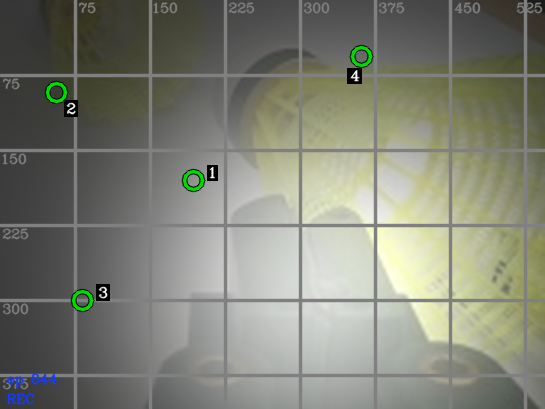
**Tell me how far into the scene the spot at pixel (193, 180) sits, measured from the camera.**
The camera is 10.5 inches from the spot at pixel (193, 180).

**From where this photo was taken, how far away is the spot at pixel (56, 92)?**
Its depth is about 11.2 inches.

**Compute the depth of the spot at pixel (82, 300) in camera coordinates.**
I'd estimate 8.4 inches.

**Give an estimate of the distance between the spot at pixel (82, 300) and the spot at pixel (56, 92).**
My estimate is 4.2 inches.

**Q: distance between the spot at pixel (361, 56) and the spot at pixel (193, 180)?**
Best guess: 5.6 inches.

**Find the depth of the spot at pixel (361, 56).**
The depth is 14.4 inches.

